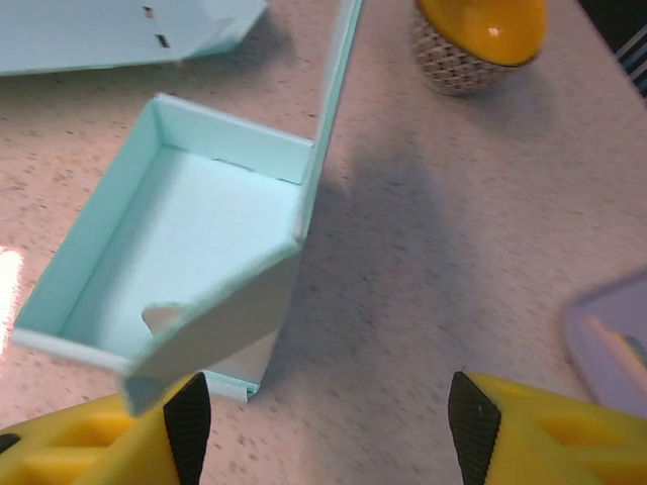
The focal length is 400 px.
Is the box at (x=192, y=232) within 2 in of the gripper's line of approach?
nope

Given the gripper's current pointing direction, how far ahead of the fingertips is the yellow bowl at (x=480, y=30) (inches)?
12.9 in

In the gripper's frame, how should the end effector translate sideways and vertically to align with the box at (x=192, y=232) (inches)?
left: 3.3 in, then down: 1.1 in

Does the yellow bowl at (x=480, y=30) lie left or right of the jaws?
right

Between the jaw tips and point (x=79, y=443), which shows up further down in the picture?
point (x=79, y=443)

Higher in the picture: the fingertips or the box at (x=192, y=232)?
the box at (x=192, y=232)

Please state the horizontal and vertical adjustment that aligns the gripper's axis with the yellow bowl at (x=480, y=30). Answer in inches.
right: 5.3 in, then up: 3.5 in

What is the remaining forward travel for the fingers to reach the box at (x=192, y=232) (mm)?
152 mm

